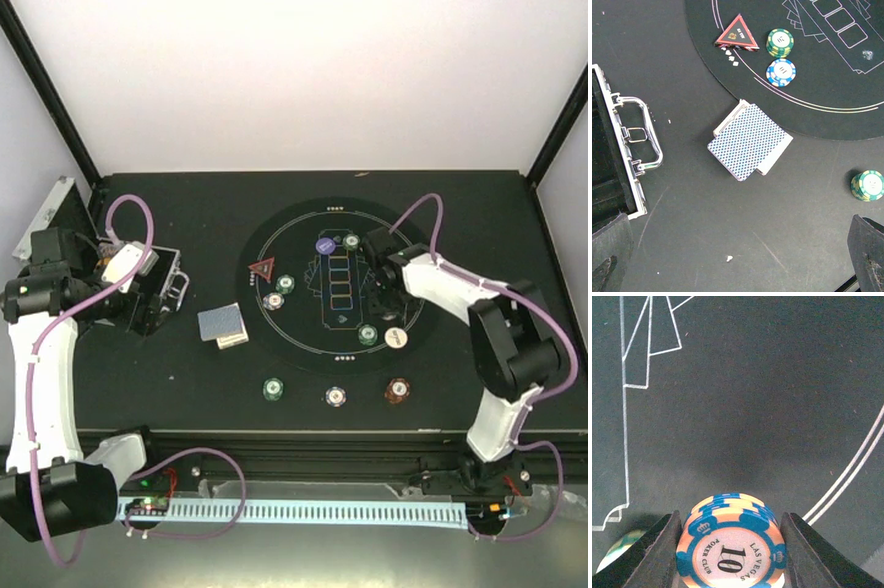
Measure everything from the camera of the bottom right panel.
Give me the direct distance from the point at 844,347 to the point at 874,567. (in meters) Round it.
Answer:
0.14 m
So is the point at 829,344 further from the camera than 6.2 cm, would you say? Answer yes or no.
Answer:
yes
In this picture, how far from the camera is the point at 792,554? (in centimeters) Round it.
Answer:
6 cm
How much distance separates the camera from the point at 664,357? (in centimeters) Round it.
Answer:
12 cm
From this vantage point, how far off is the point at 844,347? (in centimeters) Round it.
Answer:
13 cm
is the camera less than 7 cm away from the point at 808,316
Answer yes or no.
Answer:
no
